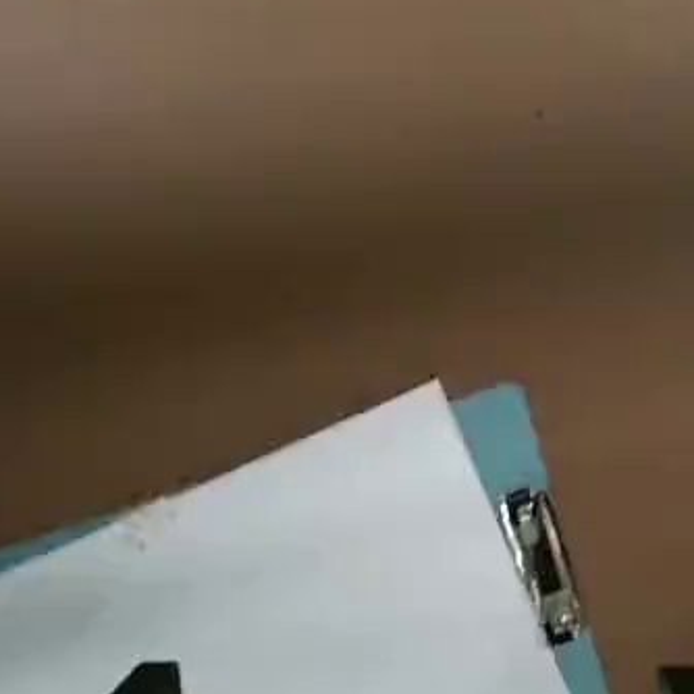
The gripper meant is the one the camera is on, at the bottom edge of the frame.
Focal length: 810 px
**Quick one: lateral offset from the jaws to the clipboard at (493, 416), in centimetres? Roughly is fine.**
right by 2

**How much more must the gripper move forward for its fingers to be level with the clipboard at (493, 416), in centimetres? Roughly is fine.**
31

